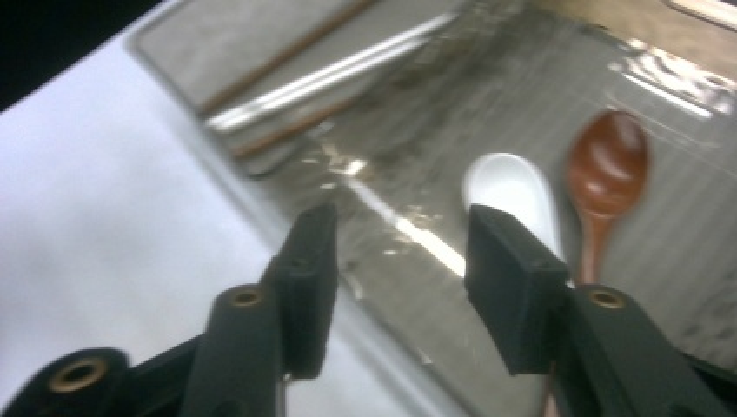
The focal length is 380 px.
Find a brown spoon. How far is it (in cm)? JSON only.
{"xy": [609, 164], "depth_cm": 20.4}
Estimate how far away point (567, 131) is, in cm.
24.0
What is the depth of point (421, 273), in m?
0.218
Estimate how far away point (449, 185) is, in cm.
23.8
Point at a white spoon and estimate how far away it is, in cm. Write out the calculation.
Pixel: (511, 197)
Edge pixels: (467, 170), (558, 217)
Size in pixels = √((558 − 467)² + (217 − 170)²) = 102 px
True size ≈ 5.4 cm
Depth = focal length × true size ÷ size in pixels = 380 × 5.4 ÷ 102 = 20.1 cm
